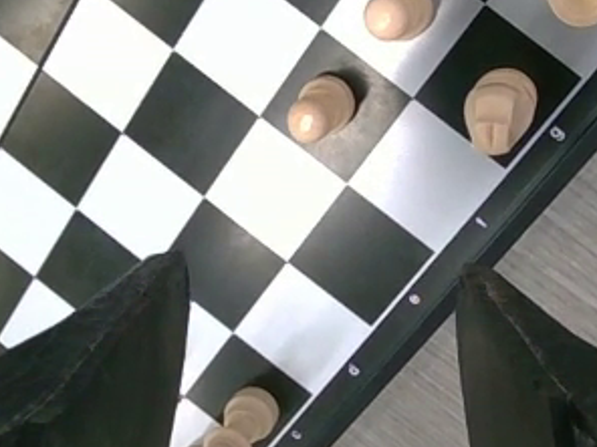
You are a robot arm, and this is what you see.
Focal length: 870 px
estimated depth of pixel 460,73 (cm): 23.0
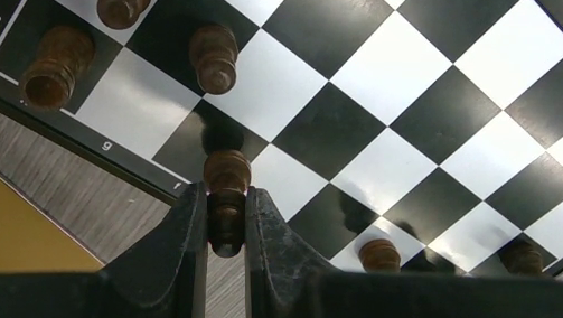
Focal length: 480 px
estimated depth of pixel 501,26 (cm): 17.1
